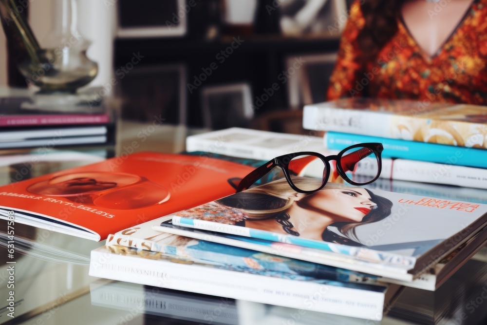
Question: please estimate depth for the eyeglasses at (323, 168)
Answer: 38.5 inches.

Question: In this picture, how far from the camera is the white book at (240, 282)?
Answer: 28.3 inches.

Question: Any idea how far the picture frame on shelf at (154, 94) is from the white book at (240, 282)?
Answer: 69.3 inches.

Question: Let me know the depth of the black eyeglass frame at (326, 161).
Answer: 34.5 inches.

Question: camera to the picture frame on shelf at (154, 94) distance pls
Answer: 95.5 inches.

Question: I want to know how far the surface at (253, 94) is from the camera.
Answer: 117.4 inches.

